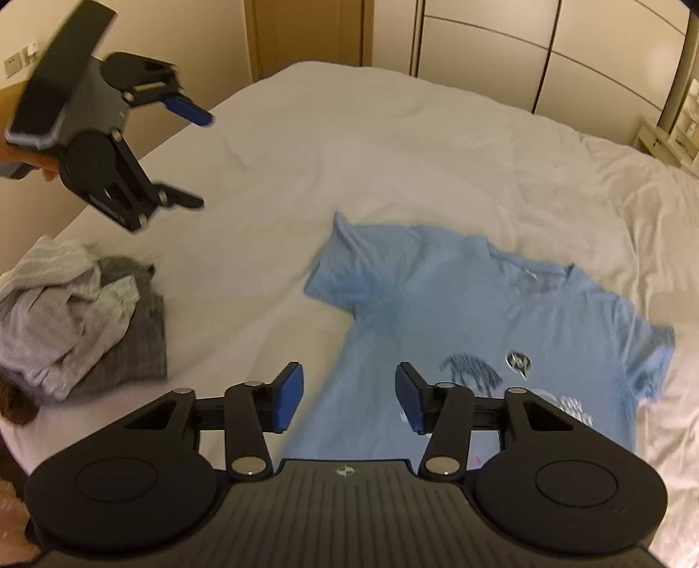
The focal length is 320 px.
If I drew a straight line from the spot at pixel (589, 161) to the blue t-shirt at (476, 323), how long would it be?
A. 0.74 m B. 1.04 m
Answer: A
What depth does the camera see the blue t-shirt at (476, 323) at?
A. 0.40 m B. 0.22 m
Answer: A
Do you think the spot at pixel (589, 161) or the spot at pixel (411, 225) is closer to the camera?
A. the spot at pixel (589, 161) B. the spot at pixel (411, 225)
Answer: B
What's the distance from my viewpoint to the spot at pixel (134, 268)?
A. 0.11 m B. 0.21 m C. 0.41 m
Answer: C
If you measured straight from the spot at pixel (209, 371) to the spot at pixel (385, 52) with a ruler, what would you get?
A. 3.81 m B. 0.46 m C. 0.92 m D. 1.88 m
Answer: D
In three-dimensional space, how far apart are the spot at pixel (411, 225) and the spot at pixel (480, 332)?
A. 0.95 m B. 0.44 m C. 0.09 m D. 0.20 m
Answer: D
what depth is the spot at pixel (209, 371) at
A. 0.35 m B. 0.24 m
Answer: A
